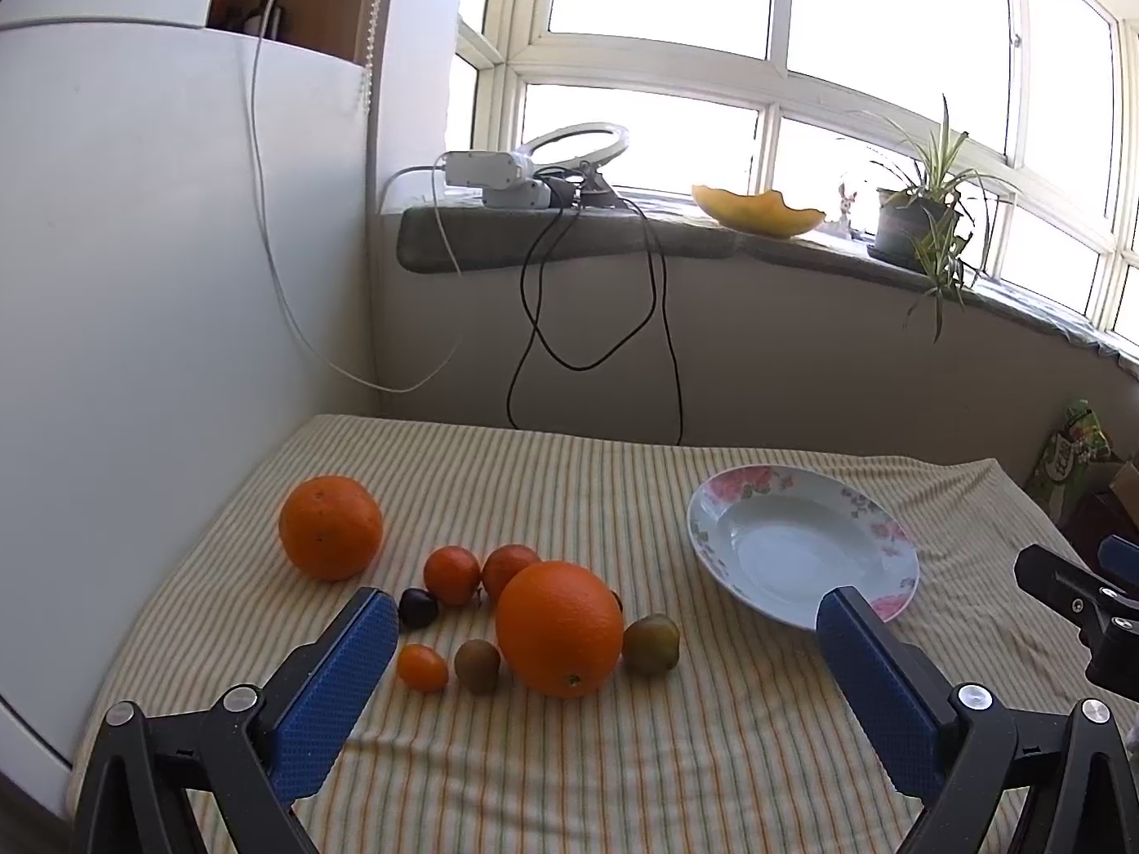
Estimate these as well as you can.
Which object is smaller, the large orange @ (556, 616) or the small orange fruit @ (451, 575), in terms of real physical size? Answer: small orange fruit
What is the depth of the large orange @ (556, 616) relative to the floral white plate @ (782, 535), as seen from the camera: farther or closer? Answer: closer
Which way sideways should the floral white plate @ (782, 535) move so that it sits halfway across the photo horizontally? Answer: left
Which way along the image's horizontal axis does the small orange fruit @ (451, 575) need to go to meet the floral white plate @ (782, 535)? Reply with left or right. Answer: right
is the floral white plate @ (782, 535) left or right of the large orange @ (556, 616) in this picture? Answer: right
